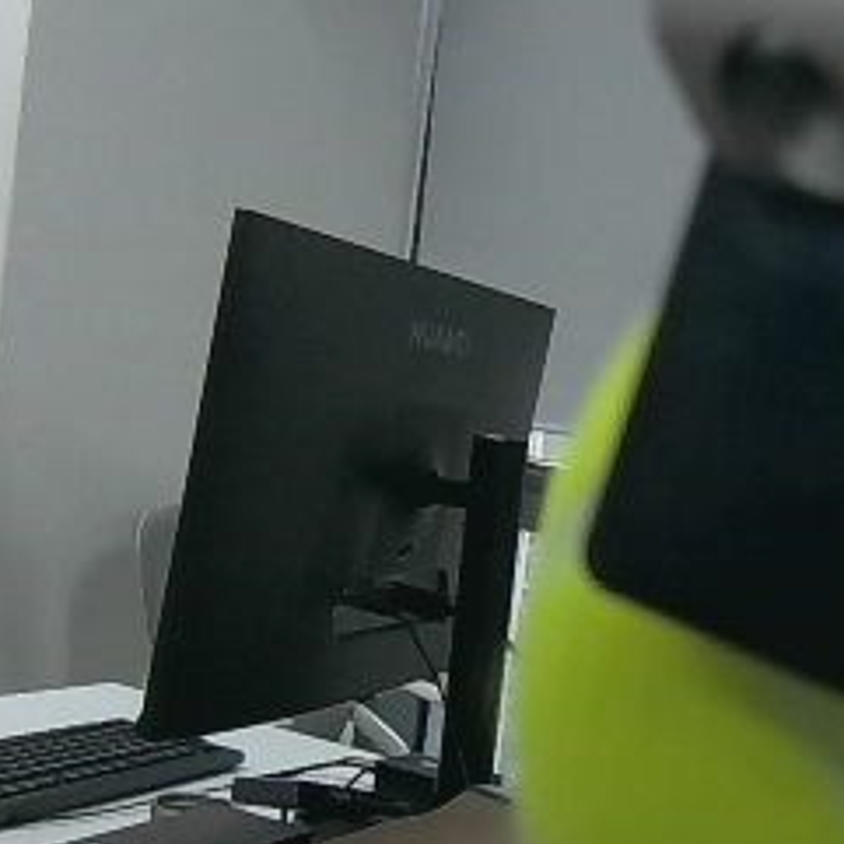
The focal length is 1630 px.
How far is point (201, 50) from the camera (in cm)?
239.7
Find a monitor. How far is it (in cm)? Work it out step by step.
Location: (369, 379)
Edge pixels: (321, 709), (400, 261)
Apparent size = √((400 - 321)² + (709 - 261)²) = 455 px
True size ≈ 31.4 cm
Depth = focal length × true size / apparent size = 1630 × 31.4 / 455 = 112.5 cm
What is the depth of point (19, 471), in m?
2.225
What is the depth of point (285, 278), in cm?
97.2
